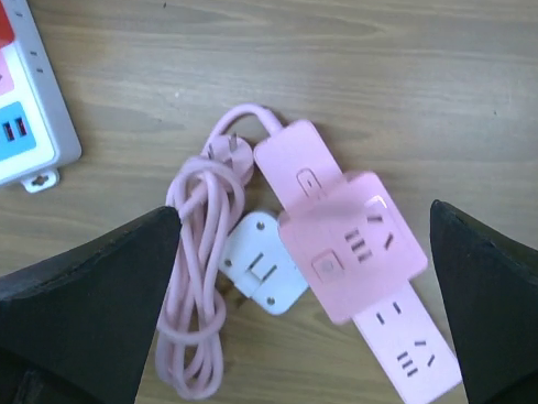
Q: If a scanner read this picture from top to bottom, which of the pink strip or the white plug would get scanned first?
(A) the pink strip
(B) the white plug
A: B
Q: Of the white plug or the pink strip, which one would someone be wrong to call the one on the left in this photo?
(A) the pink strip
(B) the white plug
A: A
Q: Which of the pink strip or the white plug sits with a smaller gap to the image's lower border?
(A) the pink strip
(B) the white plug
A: A
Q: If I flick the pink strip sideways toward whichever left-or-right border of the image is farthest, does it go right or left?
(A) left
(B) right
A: A
